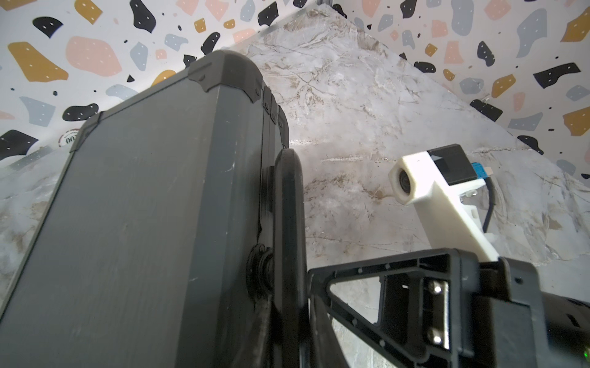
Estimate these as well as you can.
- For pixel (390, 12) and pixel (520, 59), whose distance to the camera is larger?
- I think pixel (390, 12).
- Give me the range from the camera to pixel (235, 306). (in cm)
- 8.8 cm, roughly.
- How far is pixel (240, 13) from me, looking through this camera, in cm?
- That's 40.0 cm.
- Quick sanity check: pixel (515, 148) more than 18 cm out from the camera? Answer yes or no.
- Yes
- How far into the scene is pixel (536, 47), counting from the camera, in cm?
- 32.7 cm.
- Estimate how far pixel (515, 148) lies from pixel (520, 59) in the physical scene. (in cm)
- It comes to 13.9 cm.
